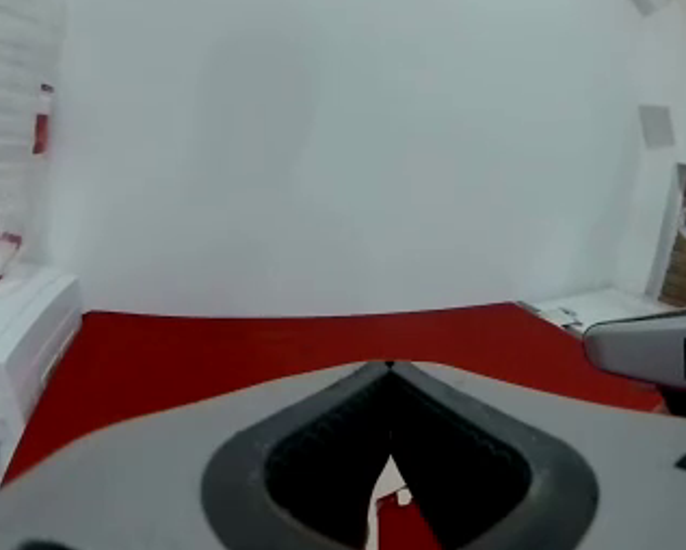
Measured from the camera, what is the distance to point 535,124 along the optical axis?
82.8 centimetres

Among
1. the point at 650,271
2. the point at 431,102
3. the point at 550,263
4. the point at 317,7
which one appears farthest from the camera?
the point at 650,271

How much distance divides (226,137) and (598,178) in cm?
134.2

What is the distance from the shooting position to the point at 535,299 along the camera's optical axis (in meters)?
1.097

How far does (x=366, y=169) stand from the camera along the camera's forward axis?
70.4cm

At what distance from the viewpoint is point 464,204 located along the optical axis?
833 mm

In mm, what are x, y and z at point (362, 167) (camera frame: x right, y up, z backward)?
(41, 238, -699)

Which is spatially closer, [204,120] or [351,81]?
[204,120]

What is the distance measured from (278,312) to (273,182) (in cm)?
29.2

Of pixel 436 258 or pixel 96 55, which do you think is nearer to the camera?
pixel 96 55

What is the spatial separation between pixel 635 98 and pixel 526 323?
122.3cm

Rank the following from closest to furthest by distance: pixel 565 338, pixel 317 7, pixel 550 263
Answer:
pixel 317 7 → pixel 565 338 → pixel 550 263

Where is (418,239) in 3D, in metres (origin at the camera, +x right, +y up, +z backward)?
(0.193, 0.089, -0.818)

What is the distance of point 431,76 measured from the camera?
668 mm

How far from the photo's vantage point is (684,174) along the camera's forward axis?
1.104 meters

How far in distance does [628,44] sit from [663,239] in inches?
38.65

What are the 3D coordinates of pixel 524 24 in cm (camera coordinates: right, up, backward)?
(53.1, 72.8, -69.0)

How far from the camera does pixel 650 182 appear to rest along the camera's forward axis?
1.146 meters

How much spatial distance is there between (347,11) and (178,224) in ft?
1.848

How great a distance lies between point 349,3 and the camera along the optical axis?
545 millimetres

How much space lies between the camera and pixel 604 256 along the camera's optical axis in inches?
48.43

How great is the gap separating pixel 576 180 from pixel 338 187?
0.928m

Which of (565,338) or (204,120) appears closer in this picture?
(204,120)
